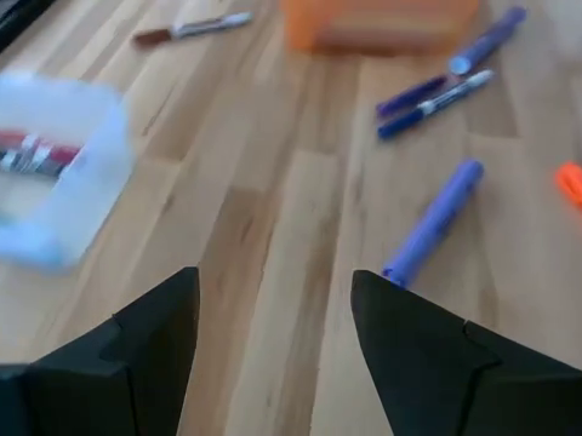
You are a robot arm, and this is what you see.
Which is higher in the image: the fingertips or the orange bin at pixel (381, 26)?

The orange bin at pixel (381, 26)

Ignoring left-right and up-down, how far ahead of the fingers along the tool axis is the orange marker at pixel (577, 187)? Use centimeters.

About 16.9 cm

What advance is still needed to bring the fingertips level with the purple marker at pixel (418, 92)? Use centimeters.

About 27.4 cm

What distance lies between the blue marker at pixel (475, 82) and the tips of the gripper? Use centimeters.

About 34.1 cm

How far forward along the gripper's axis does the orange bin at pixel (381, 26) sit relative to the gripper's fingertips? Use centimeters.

About 32.1 cm

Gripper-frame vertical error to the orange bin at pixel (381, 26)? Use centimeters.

Up 10.5 cm

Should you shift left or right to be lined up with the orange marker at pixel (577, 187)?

Right

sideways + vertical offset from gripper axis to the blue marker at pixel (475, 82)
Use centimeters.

Right 19.4 cm / up 5.3 cm

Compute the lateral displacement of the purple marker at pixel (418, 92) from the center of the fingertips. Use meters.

Right 0.143 m

